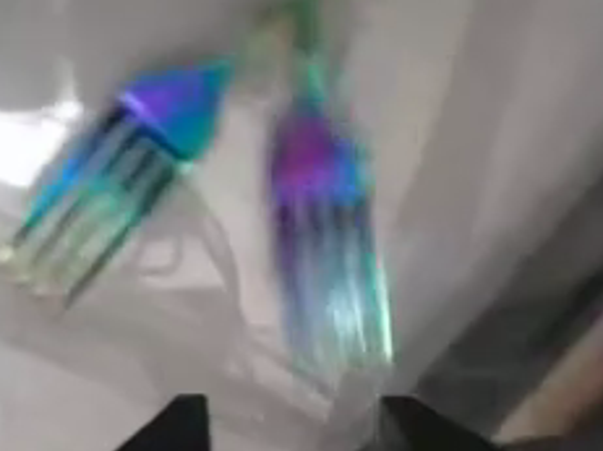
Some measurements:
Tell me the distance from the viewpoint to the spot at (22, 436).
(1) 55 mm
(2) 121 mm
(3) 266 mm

(3)

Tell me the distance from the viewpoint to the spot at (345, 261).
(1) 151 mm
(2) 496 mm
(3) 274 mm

(3)

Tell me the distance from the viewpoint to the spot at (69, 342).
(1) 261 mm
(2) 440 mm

(1)

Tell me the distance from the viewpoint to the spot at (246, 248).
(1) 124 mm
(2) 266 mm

(2)

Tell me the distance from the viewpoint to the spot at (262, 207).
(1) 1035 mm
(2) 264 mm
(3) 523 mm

(2)

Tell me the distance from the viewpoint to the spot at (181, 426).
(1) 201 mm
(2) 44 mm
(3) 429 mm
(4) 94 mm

(4)

